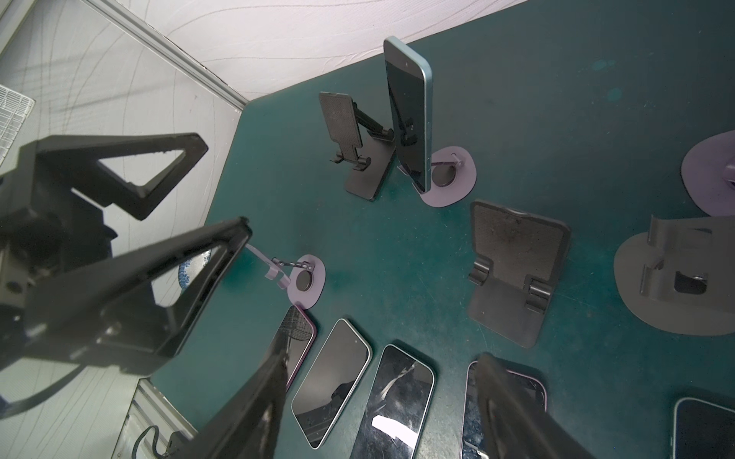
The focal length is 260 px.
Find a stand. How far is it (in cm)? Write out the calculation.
Position in the image: (343, 115)
Edges: (353, 101), (372, 200)
Span in pixels = √((372 − 353)² + (200 − 101)²) = 101 px
True span ≈ 13.9 cm
Distance from the camera = focal length × true span / span in pixels = 260 × 13.9 / 101 = 35.8 cm
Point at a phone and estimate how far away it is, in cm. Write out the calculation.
Position in the image: (345, 354)
Edges: (302, 431), (358, 332)
Span in pixels = √((358 − 302)² + (431 − 332)²) = 114 px
True span ≈ 15.1 cm
Distance from the camera = focal length × true span / span in pixels = 260 × 15.1 / 114 = 34.4 cm
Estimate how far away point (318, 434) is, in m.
0.342
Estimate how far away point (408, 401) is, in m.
0.293
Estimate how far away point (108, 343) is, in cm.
10.9
